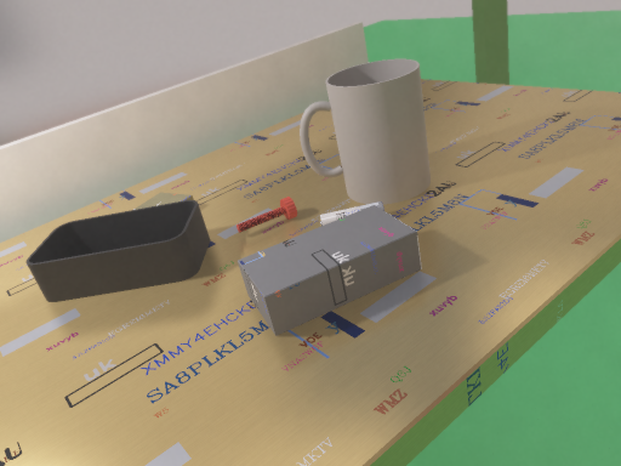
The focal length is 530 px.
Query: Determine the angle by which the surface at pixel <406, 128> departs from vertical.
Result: 0°.
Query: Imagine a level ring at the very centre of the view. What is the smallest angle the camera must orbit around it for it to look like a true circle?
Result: 62°.
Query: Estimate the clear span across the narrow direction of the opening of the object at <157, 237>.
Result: 3.4 inches.
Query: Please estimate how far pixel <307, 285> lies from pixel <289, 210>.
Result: 7.1 inches.
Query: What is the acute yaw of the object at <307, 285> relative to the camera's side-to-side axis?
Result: 25°.
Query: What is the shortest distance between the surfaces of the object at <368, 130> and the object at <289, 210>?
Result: 1.7 inches.
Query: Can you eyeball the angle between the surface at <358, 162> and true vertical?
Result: 1°.
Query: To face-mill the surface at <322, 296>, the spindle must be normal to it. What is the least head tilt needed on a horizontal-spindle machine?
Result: 0°.
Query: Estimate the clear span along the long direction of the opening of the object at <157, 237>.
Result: 6.3 inches.
